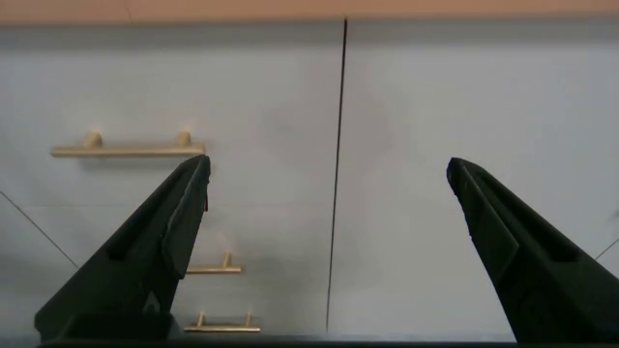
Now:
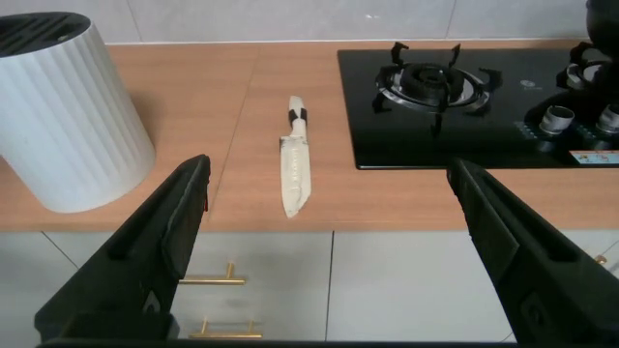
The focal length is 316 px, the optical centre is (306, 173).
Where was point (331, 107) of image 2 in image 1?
out of view
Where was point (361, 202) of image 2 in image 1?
out of view
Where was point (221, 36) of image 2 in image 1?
out of view
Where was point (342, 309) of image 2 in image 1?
[352, 245]
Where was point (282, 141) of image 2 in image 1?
out of view
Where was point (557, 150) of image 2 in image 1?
out of view
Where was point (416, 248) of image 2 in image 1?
[480, 90]
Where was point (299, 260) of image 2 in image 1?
[287, 124]
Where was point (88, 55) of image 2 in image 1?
out of view
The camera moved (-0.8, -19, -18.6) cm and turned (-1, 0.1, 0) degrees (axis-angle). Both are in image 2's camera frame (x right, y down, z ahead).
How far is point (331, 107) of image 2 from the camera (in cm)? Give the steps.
Match in image 1: out of view, so can't triangulate
Estimated depth ≈ 59.1 cm
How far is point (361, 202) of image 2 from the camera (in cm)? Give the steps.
Match in image 1: out of view, so can't triangulate
Estimated depth ≈ 42.3 cm
